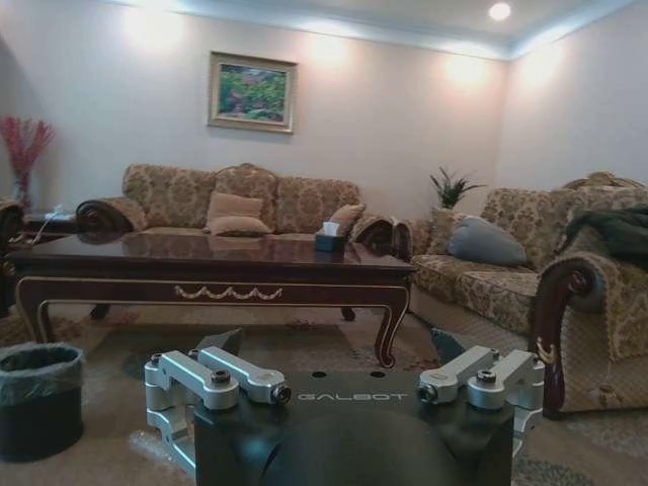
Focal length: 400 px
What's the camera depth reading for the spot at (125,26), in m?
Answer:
3.41 meters
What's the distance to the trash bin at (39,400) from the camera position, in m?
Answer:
1.12 meters
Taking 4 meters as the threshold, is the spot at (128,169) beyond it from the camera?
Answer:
no
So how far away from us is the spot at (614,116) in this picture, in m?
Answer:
2.90 meters
